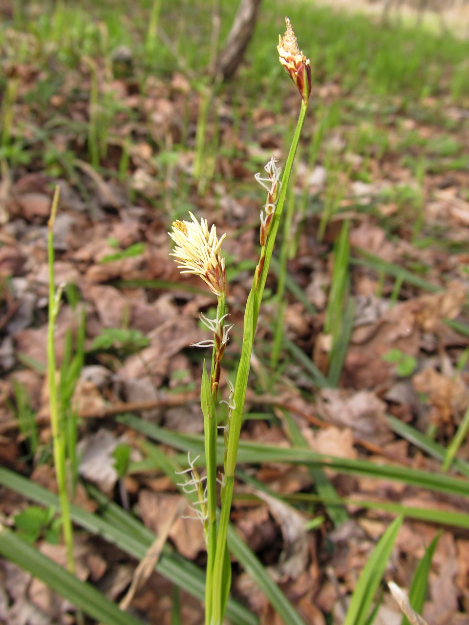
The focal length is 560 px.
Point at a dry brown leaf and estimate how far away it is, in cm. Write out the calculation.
Location: (290, 539)
Opposite edges: (279, 499), (295, 578)
Size in the image = sqrt((295 - 279)**2 + (578 - 499)**2) = 81 px
True size ~ 2.7 cm
Distance from the camera = focal length * true size / size in the image = 560 * 2.7 / 81 = 18.7 cm
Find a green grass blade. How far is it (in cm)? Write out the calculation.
Location: (317, 475)
Opposite edges: (283, 410), (343, 522)
Size in the image = sqrt((343 - 283)**2 + (522 - 410)**2) = 127 px
True size ~ 4.5 cm
Distance from the camera = focal length * true size / size in the image = 560 * 4.5 / 127 = 19.8 cm
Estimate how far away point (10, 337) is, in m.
0.24
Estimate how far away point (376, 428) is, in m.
0.23
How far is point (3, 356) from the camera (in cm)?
23.2
